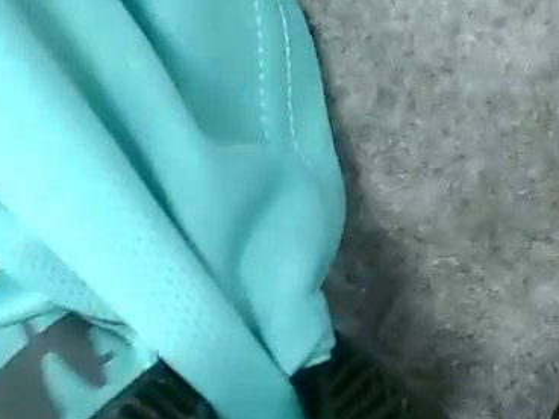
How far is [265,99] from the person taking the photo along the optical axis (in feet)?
0.43

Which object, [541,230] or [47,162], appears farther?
[541,230]

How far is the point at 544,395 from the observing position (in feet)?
0.55

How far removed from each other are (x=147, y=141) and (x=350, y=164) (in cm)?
5.3

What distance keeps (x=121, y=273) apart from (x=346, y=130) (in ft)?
0.21

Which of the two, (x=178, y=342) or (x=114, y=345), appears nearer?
(x=178, y=342)

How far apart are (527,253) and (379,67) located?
0.06 meters

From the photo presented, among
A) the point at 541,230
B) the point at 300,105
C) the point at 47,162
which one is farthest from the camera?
the point at 541,230

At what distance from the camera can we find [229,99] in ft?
0.42

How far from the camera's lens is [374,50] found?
147 mm

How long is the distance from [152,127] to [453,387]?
0.10 m

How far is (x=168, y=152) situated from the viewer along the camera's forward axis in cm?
11.8

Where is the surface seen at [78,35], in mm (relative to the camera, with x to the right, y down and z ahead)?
(-33, -28, 116)

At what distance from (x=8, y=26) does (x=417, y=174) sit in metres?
0.09

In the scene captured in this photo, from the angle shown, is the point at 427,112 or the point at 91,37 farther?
the point at 427,112

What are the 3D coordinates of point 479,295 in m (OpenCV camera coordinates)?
(0.048, 0.021, 0.162)

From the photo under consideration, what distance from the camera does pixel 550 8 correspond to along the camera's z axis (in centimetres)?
14.2

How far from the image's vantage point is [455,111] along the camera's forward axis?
0.15 meters

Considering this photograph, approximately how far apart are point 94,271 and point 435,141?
80 mm

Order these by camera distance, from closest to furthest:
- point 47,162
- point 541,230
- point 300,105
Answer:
1. point 47,162
2. point 300,105
3. point 541,230

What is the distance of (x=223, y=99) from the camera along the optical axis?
5.00 inches

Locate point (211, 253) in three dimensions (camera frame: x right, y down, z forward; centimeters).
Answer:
(-1.2, 0.8, 11.8)

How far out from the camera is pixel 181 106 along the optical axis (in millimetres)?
120
